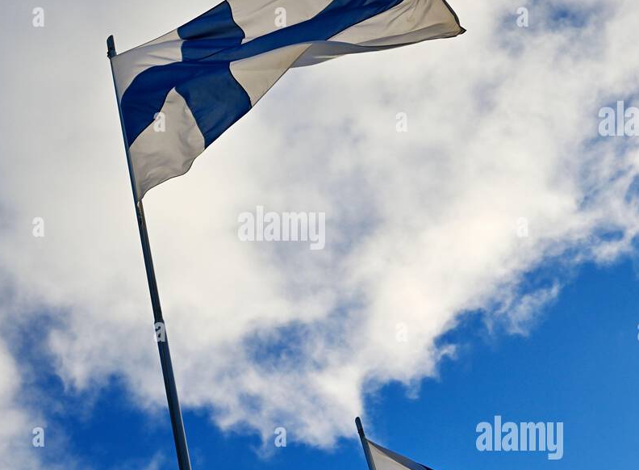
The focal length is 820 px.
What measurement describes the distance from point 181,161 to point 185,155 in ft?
0.31

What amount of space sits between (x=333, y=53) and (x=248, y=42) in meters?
1.22

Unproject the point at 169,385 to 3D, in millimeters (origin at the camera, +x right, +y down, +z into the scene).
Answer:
(-1580, 1587, 8522)

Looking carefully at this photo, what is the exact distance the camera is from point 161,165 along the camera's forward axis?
1000 centimetres

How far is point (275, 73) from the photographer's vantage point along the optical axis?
10.6 m

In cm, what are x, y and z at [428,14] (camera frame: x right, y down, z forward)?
(152, -306, 1164)

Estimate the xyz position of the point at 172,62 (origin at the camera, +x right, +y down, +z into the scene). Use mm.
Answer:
(-1890, -2205, 10499)

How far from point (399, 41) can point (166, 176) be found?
390 cm

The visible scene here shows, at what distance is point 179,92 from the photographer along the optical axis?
10340 millimetres

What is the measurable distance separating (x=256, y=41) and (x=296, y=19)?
2.60 ft

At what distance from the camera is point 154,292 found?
9023 mm

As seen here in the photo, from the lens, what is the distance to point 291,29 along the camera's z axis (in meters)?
11.2

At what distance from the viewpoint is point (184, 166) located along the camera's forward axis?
1008cm

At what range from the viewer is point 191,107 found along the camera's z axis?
10.3 metres

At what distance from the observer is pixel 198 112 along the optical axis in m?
10.3

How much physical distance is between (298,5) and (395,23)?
54.3 inches

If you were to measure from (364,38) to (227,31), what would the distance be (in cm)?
196

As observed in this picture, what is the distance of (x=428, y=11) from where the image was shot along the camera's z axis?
11648 millimetres
